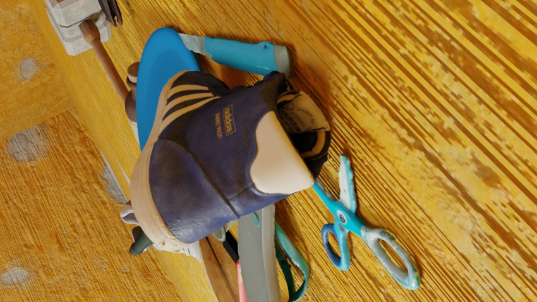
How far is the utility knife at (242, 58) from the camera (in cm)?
48.2
